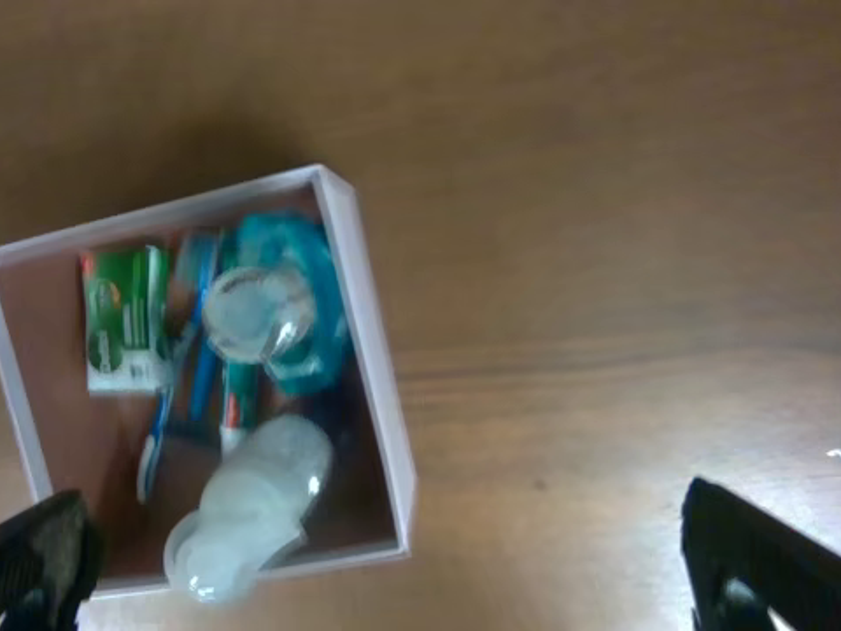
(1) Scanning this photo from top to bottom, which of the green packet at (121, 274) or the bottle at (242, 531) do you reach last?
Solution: the bottle
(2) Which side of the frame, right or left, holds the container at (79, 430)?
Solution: left
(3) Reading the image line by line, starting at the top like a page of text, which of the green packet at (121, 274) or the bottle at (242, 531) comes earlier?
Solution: the green packet
